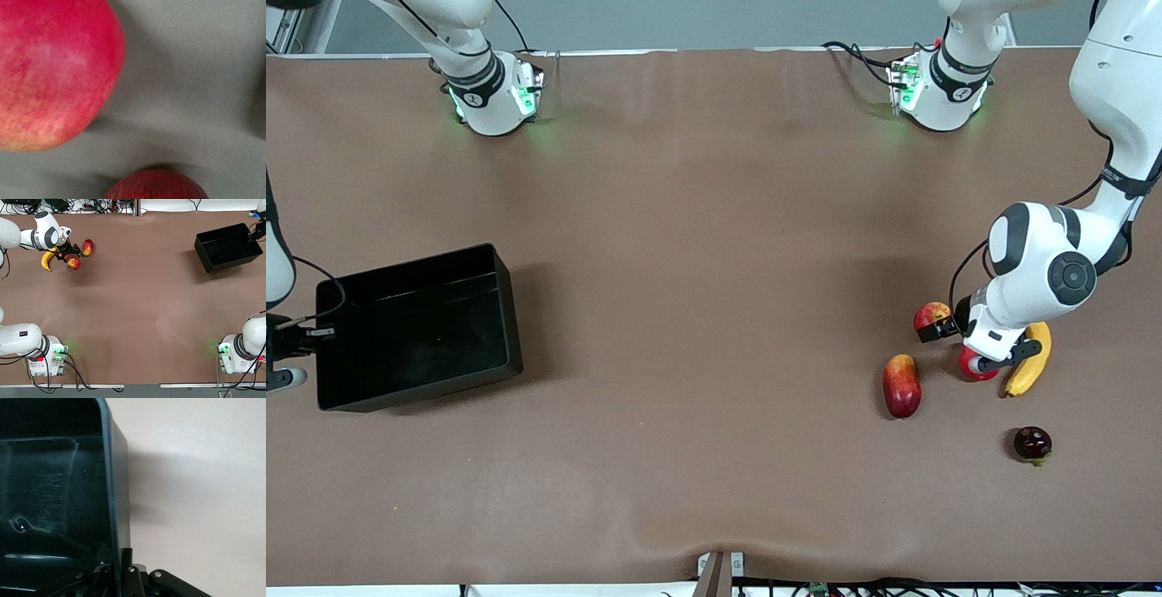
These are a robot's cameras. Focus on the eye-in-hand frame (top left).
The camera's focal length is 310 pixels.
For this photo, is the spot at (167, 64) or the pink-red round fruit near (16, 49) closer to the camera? pink-red round fruit near (16, 49)
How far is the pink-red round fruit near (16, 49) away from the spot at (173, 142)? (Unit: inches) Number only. 4.3
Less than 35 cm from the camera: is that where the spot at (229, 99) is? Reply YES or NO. YES
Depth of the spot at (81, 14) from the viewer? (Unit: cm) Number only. 10.7
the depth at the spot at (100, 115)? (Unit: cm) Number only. 17.8
